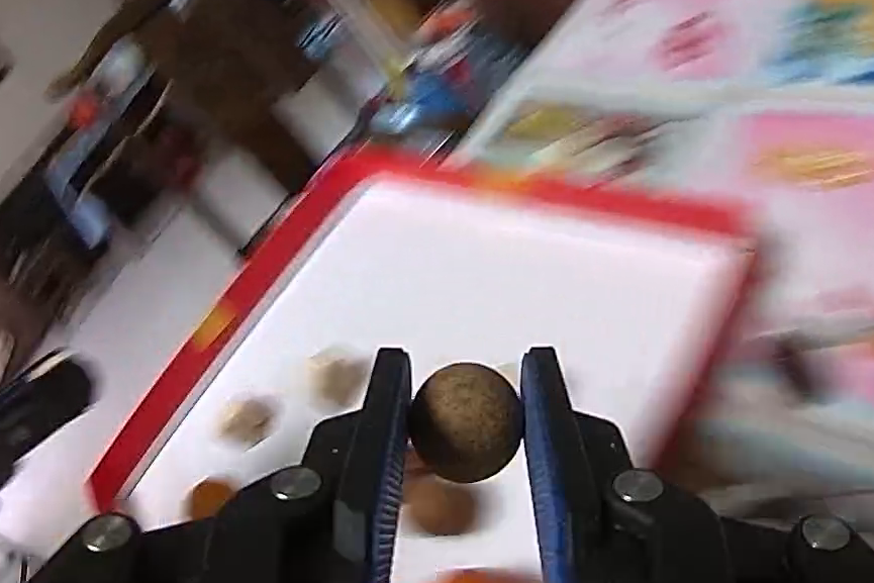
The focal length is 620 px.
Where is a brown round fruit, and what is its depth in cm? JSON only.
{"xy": [465, 419], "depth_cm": 11.3}
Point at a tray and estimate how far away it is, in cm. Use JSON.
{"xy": [448, 264], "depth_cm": 29.8}
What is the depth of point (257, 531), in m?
0.068
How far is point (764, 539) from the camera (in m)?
0.071
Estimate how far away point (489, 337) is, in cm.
25.1
